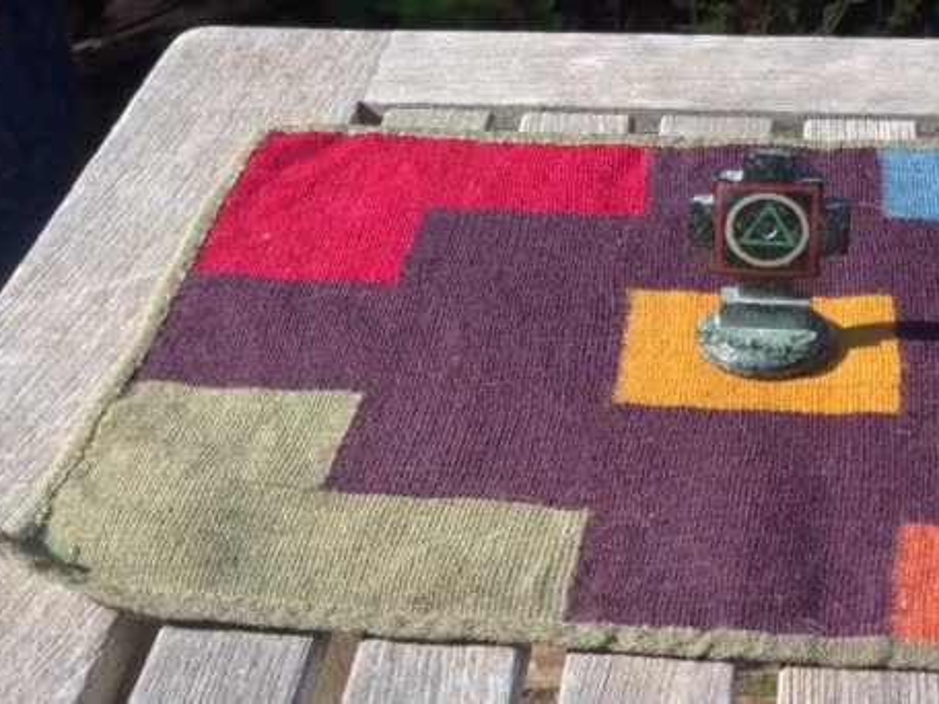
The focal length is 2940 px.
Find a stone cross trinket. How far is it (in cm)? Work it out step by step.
Position in the image: (764, 264)
Edges: (764, 377), (771, 149)
Span in pixels = sqrt((771 - 764)**2 + (377 - 149)**2) = 228 px
True span ~ 8.5 cm
Depth = focal length * true span / span in pixels = 2940 * 8.5 / 228 = 109.6 cm
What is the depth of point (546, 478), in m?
1.04
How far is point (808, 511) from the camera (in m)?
1.02
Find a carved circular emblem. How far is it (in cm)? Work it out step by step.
Position in the image: (767, 229)
Edges: (725, 229), (808, 231)
Span in pixels = sqrt((808 - 725)**2 + (231 - 229)**2) = 83 px
True span ~ 3.0 cm
Depth = focal length * true span / span in pixels = 2940 * 3.0 / 83 = 106.3 cm
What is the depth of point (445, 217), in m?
1.21
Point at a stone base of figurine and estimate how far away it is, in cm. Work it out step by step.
Position in the image: (764, 336)
Edges: (697, 330), (832, 342)
Span in pixels = sqrt((832 - 697)**2 + (342 - 330)**2) = 136 px
True span ~ 5.1 cm
Depth = focal length * true span / span in pixels = 2940 * 5.1 / 136 = 110.2 cm
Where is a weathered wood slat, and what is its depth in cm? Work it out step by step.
Position in the image: (859, 130)
Edges: (804, 130), (915, 130)
Span in pixels = 915 - 804 = 111 px
True span ~ 4.9 cm
Depth = focal length * true span / span in pixels = 2940 * 4.9 / 111 = 129.8 cm
